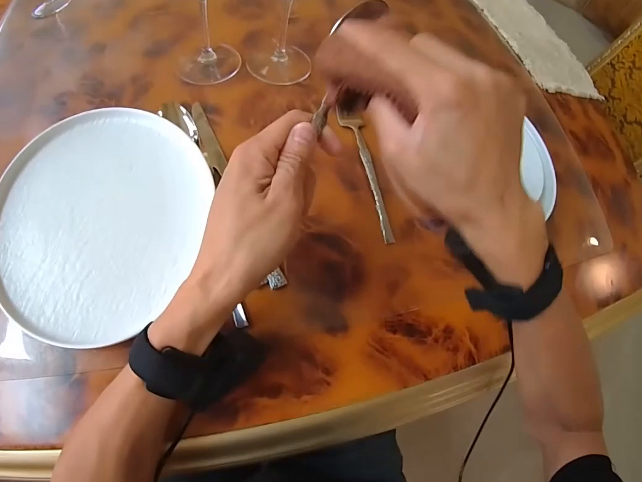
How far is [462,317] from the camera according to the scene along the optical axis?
354 mm

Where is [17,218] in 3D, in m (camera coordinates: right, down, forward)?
(-0.284, -0.028, 0.271)

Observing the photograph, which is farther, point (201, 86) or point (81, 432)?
point (201, 86)

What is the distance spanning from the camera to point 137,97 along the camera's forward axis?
0.38m

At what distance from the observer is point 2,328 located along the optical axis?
9.50 inches

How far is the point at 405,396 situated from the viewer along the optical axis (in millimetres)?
316

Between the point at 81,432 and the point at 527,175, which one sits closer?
the point at 81,432

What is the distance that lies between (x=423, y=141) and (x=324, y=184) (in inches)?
7.35

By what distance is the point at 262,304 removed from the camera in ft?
1.06

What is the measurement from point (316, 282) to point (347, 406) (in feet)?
0.37

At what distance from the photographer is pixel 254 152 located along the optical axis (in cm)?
22.2

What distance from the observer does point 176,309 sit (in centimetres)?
20.8

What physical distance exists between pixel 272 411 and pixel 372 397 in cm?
8.9

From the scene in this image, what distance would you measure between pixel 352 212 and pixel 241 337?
172 millimetres

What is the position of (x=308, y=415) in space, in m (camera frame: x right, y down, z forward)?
(-0.009, 0.147, 0.297)

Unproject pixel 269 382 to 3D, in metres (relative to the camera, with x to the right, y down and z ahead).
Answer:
(-0.042, 0.118, 0.299)

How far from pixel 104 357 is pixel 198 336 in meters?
0.13

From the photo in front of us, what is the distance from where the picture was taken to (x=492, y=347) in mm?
348

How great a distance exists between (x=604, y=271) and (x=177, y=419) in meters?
0.55

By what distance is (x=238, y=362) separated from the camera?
25.0cm
